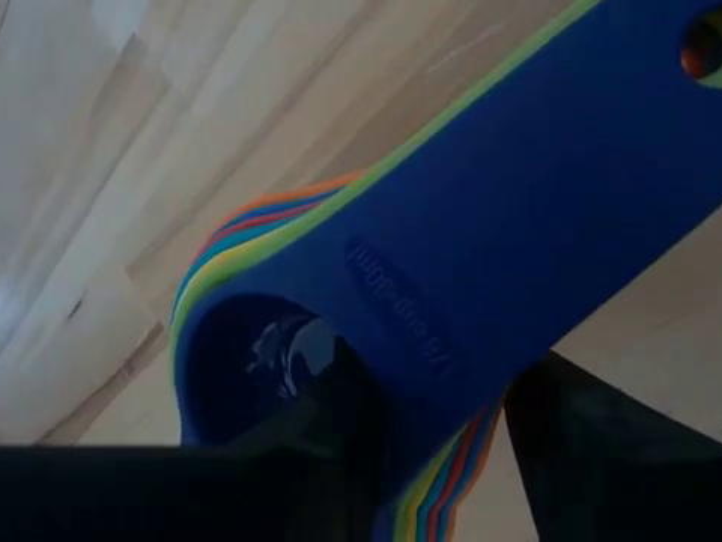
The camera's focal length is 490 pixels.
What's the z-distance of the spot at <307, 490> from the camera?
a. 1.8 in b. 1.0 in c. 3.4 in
a
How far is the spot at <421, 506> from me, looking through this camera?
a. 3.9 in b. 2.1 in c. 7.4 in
a
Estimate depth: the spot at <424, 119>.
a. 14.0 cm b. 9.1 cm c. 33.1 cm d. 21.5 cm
a
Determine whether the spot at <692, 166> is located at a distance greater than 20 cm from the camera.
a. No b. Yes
a
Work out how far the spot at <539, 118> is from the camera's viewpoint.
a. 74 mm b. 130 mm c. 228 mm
a
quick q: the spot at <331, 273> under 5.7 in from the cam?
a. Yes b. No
a
